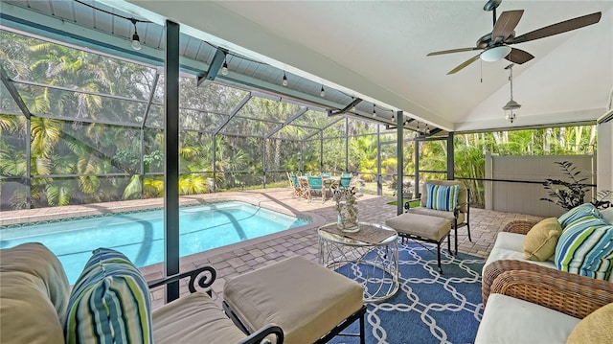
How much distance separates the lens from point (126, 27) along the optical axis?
2.41 meters

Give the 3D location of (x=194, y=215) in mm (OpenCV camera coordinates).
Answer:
(-3016, 1165, 6625)

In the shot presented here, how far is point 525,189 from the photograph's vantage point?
247 inches

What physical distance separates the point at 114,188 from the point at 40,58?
3.29 m

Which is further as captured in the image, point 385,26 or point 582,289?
point 385,26

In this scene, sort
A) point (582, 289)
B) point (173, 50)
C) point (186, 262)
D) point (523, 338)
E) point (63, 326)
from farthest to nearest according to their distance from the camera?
1. point (186, 262)
2. point (173, 50)
3. point (582, 289)
4. point (523, 338)
5. point (63, 326)

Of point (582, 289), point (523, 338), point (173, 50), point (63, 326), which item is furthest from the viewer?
point (173, 50)

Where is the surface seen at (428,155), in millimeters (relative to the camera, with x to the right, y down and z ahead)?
(4068, -542, 8164)

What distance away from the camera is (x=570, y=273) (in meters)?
1.56

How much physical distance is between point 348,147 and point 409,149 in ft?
7.55

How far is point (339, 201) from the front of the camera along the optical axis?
265 cm

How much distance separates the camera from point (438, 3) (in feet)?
8.56

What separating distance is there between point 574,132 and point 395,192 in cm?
485

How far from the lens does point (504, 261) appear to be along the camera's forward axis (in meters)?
1.83

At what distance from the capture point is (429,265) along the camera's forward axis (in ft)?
9.96

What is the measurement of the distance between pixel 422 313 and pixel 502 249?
0.98m

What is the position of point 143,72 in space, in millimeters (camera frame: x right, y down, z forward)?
(-3821, -2331, 5734)

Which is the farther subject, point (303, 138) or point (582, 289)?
point (303, 138)

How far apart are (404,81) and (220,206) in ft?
19.5

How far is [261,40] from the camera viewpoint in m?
2.45

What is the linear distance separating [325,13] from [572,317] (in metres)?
2.91

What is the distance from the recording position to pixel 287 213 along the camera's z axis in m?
6.09

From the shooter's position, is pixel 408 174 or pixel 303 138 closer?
pixel 408 174
